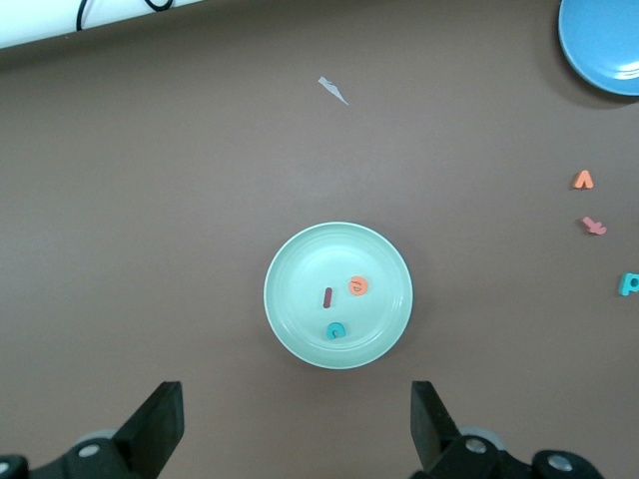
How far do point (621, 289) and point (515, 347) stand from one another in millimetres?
160

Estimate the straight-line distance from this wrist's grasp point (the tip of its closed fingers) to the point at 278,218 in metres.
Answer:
0.393

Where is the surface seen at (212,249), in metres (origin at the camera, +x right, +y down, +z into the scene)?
(-0.156, 0.009, 0.546)

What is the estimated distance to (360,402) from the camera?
541 mm

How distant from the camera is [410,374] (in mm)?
538

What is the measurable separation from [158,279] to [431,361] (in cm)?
40.2

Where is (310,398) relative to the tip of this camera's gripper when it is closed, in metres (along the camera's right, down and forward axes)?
(-0.007, 0.156, 0.380)

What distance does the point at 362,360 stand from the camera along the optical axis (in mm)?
517

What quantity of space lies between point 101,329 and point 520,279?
0.597 m

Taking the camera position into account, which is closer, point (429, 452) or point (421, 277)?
point (429, 452)

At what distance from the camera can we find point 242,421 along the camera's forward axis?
0.549 metres

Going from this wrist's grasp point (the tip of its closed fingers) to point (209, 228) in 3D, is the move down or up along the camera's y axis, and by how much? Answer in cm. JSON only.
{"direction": "up", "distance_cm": 8.5}

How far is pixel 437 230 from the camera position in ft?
1.745

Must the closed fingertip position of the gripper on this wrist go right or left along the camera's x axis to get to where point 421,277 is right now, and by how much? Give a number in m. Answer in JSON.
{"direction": "right", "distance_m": 0.147}

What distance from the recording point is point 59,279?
21.89 inches

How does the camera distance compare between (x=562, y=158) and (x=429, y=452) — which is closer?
(x=429, y=452)

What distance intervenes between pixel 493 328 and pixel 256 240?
351 mm

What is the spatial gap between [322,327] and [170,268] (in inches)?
9.13

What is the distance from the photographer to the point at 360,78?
0.532 m

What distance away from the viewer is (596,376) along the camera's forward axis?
0.527 m

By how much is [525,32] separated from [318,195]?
0.359m

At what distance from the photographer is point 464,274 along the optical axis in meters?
0.532

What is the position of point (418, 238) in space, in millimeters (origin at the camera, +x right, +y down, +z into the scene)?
(132, -8, 533)

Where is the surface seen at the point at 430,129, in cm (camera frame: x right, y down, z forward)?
(14.8, -15.7, 52.9)

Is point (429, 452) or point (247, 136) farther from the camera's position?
point (247, 136)
